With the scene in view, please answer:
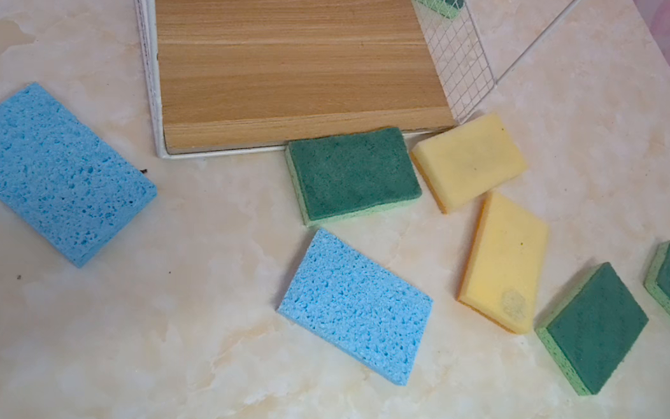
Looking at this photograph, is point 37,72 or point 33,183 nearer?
point 33,183

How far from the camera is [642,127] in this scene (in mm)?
580

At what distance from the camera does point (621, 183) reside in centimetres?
52.6

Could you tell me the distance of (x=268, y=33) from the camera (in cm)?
41.9

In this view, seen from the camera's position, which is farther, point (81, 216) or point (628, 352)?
point (628, 352)

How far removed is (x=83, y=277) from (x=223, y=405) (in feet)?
0.432

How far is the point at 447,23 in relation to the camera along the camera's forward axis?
0.527 metres

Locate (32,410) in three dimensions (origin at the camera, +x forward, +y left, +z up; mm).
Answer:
(272, 193, -120)

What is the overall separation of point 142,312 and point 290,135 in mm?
183

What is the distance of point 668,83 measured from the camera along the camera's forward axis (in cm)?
63.6

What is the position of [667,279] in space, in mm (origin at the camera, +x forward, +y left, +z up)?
(468, -366, -73)

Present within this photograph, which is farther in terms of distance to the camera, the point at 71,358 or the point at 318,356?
the point at 318,356

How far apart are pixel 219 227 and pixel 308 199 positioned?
7.6 cm

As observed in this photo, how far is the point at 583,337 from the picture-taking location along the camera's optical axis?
0.404 meters

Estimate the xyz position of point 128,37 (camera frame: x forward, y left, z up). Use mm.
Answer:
(384, 184, 143)

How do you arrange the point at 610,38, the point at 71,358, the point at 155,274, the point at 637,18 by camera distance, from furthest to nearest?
the point at 637,18 > the point at 610,38 > the point at 155,274 > the point at 71,358

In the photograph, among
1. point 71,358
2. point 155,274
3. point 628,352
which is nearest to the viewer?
point 71,358

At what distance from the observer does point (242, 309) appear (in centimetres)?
33.5

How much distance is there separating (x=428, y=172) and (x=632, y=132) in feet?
1.125

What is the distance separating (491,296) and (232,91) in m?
0.291

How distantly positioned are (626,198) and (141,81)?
0.551 meters

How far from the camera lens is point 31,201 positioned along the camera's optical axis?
0.983 ft

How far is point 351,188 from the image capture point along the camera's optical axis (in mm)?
381
